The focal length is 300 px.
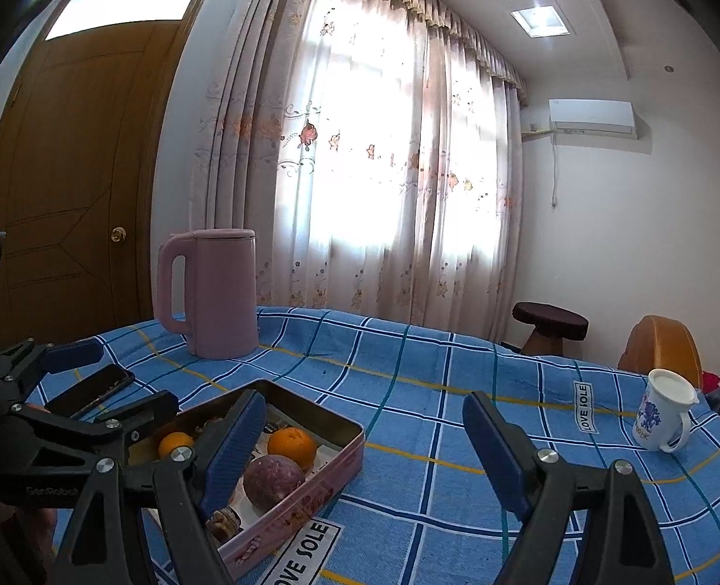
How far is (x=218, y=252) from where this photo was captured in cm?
43.1

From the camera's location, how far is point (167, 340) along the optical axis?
462 mm

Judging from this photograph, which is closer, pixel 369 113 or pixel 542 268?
pixel 369 113

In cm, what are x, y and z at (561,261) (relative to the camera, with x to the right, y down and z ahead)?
(169.3, -29.0, 206.3)

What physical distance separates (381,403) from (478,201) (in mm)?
1933

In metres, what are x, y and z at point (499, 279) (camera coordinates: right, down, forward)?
(1.137, -0.123, 2.216)

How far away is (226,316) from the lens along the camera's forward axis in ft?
1.501

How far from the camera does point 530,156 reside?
2.155 meters

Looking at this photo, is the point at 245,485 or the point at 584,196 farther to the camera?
the point at 584,196

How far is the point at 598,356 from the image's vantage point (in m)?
1.771

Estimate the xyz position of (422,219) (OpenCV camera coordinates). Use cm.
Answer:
(33.6, -39.6, 154.5)

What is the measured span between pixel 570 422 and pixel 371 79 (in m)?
1.553

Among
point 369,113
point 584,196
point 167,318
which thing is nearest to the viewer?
point 167,318

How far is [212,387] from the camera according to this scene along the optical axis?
14.16 inches

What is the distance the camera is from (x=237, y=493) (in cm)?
19.8

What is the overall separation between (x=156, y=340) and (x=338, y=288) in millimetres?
979

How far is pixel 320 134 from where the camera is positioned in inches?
43.89

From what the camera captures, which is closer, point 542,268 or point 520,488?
point 520,488

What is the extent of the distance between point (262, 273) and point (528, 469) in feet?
3.756

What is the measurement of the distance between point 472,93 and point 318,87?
4.158ft

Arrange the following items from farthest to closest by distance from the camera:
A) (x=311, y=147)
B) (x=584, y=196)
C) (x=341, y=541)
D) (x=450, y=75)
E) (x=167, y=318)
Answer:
(x=584, y=196) → (x=450, y=75) → (x=311, y=147) → (x=167, y=318) → (x=341, y=541)

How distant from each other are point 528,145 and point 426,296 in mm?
1878

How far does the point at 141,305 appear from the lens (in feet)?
3.056
